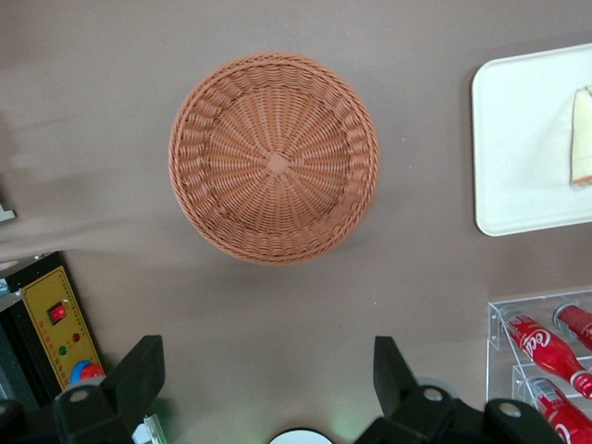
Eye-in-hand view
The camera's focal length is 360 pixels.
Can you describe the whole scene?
A round, brownish-pink wicker basket sits empty on a plain gray surface, with a white tray carrying a pale piece of food at the upper right. Red bottles with white lettering lie in a clear holder at the lower right, and a black device with a yellow panel is at the lower left. Dark gripper parts reach in from the bottom edge.
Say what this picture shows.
A robot gripper is above a gray surface holding a round woven basket, a white tray with food on it, red bottles in a clear holder and a black and yellow device.
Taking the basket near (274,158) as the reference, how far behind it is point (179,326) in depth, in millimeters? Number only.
88
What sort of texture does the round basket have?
It has a woven, wicker-like texture with strands spreading out from the center.
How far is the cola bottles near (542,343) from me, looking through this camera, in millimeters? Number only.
519
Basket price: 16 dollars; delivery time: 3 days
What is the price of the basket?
The basket costs 16 dollars.
